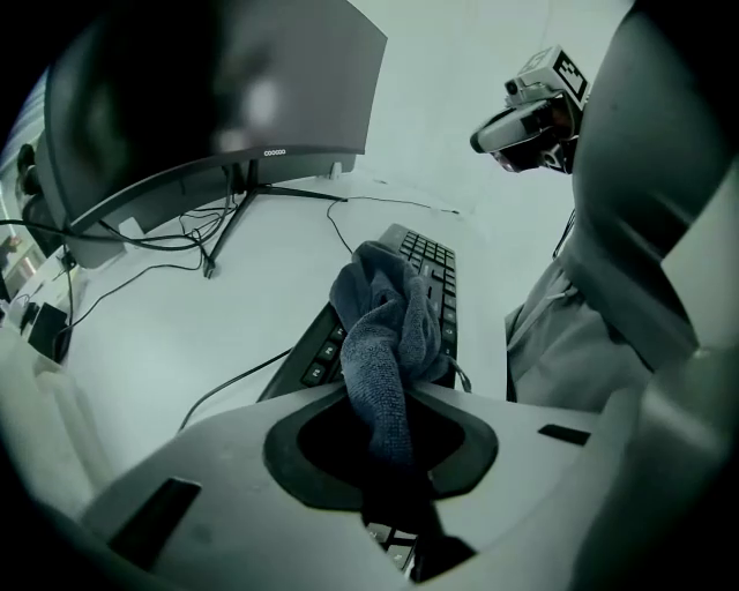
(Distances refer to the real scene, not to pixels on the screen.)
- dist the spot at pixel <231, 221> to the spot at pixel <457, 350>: 15.1 inches
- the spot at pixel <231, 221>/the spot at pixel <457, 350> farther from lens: the spot at pixel <231, 221>
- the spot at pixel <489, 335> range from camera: 8.3 inches
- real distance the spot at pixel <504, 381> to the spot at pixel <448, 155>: 33.3 inches
